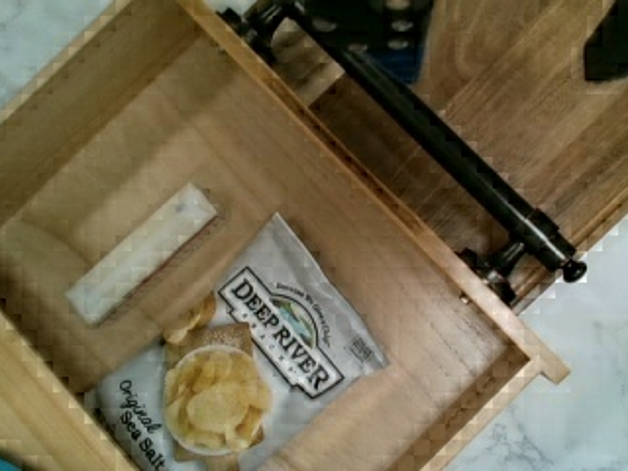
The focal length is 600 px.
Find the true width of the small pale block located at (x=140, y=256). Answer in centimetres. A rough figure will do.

3

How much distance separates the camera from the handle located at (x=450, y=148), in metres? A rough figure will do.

0.39

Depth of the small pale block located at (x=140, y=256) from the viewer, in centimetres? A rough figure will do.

42

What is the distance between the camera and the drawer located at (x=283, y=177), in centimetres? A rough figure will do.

45

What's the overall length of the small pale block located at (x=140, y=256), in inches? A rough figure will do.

5

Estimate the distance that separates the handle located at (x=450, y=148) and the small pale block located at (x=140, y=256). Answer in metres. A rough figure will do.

0.22

